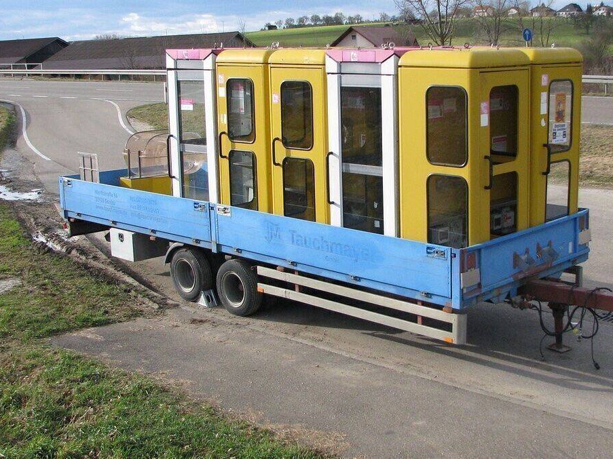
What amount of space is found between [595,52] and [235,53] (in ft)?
113

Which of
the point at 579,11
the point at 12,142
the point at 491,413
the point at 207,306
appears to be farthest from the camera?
the point at 579,11

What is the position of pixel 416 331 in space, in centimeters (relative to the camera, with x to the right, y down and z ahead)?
(105, 97, 754)

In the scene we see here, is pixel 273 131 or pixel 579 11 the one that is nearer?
pixel 273 131

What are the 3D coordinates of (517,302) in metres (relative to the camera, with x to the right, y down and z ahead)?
(2.07, 0.72, 7.70)

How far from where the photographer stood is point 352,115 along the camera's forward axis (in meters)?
8.21

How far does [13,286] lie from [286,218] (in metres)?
4.47

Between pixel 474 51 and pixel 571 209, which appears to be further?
pixel 571 209

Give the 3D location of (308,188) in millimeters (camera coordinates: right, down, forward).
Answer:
(24, -458, 8916)

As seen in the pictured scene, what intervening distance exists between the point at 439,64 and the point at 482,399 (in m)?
3.01

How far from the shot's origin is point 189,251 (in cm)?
1012

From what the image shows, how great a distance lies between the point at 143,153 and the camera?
12023 millimetres

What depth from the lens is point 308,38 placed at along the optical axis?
165 feet

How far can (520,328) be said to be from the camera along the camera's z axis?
874 cm

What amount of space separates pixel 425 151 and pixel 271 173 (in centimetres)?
234

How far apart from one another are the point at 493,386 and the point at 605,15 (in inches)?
2266

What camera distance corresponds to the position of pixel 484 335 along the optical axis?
8.55m

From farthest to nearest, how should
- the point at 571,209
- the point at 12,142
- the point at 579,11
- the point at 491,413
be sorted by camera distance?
the point at 579,11 > the point at 12,142 > the point at 571,209 > the point at 491,413

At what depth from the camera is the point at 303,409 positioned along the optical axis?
6779 mm

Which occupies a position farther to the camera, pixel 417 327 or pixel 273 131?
pixel 273 131

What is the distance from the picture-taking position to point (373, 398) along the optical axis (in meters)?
6.92

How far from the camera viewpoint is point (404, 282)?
746 centimetres

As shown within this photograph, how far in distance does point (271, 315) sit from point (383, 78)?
3447 mm
